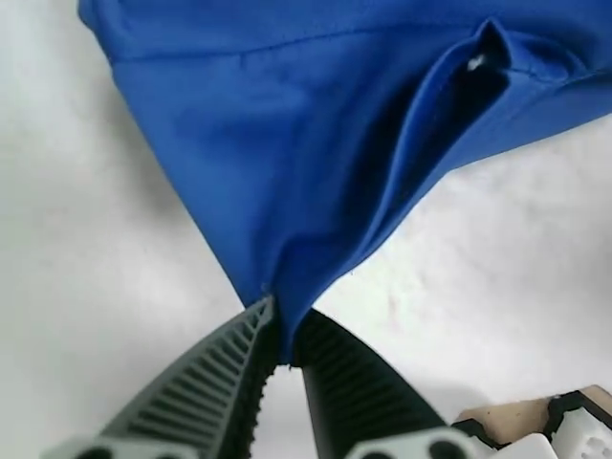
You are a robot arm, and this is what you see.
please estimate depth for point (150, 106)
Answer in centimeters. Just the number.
15.2
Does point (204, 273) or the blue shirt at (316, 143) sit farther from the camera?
point (204, 273)
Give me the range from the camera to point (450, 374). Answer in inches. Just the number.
8.3
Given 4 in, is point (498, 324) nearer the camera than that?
nope
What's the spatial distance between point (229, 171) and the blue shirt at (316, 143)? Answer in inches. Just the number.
1.3
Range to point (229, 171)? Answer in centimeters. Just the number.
16.0
